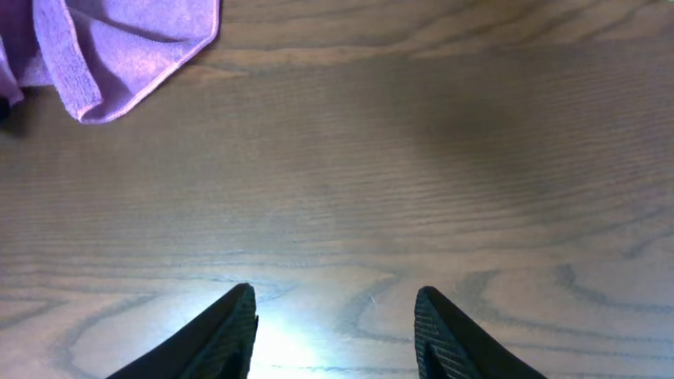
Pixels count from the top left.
Q: how far left or right do the fingers have to go to be in line with the purple cloth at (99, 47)
Use a full sentence.
A: Compared with the fingertips, the purple cloth sits off to the side by 0.202 m left.
Q: Find the depth of the purple cloth. Use a full sentence.
A: The camera is separated from the purple cloth by 0.289 m.
